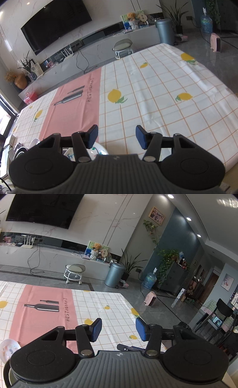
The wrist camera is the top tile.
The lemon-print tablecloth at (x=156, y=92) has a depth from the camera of 31 centimetres.
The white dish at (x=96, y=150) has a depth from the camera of 23 centimetres.
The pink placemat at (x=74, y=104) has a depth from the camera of 42 centimetres.
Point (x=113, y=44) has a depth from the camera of 151 centimetres.
